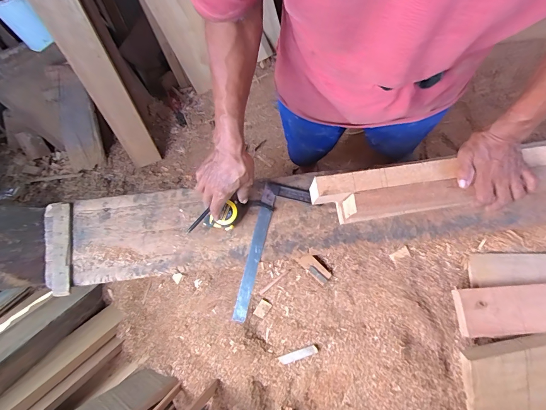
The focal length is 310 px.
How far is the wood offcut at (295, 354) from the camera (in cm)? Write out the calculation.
Edges: (279, 362), (317, 348)
Physical size: about 10.8 cm
Apparent size = sqrt((317 - 279)^2 + (362 - 348)^2) = 40 px
Depth = focal length * physical size / apparent size = 310 * 10.8 / 40 = 83.7 cm
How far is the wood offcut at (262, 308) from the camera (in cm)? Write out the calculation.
Edges: (267, 301), (257, 317)
Physical size: about 5.4 cm
Apparent size = sqrt((267 - 257)^2 + (317 - 301)^2) = 19 px
Depth = focal length * physical size / apparent size = 310 * 5.4 / 19 = 88.1 cm
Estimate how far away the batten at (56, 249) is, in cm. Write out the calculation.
Edges: (57, 203), (57, 296)
Physical size: about 20.3 cm
Apparent size = 296 - 203 = 93 px
Depth = focal length * physical size / apparent size = 310 * 20.3 / 93 = 67.7 cm
